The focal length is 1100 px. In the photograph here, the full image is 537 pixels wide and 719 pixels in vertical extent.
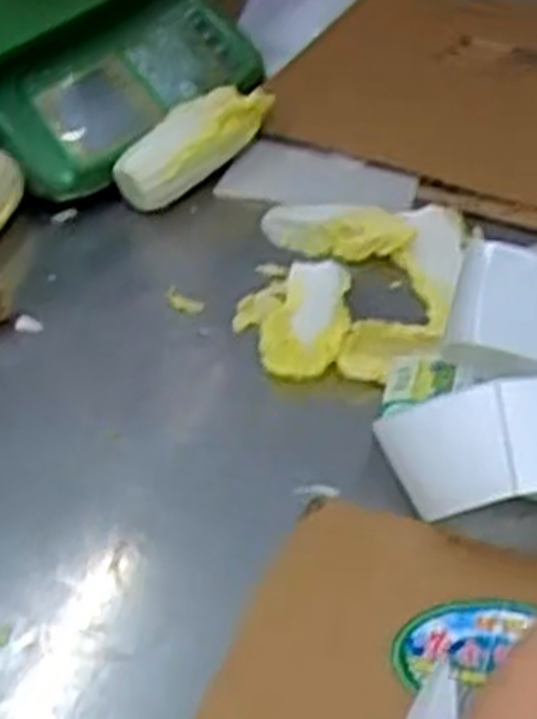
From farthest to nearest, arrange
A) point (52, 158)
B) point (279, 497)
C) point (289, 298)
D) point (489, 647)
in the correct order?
point (52, 158) → point (289, 298) → point (279, 497) → point (489, 647)

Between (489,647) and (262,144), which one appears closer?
(489,647)

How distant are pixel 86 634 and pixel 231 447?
0.510ft

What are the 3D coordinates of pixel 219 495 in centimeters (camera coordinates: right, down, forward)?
(-2.9, 8.0, 64.5)

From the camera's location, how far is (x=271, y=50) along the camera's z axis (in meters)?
1.117

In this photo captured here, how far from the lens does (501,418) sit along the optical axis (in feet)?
1.817

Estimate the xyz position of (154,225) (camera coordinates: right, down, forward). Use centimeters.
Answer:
(-8.5, -9.8, 83.2)

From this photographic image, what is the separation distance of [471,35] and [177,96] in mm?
254

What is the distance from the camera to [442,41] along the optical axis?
958 mm

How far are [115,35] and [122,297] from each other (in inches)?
9.63

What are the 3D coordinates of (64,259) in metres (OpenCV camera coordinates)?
(-0.151, -0.073, 0.821)

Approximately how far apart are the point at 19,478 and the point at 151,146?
292 millimetres

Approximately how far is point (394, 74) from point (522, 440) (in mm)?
501

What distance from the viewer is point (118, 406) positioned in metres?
0.701

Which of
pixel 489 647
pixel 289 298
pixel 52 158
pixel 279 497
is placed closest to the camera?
pixel 489 647

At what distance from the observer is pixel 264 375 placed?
70.0cm

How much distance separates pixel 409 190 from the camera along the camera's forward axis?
2.733 ft

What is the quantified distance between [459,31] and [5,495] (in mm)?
564

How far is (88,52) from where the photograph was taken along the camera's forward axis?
89.5cm

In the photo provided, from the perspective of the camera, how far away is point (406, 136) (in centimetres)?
97.1

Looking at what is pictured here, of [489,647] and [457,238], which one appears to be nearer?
[489,647]

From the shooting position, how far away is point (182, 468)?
663 mm
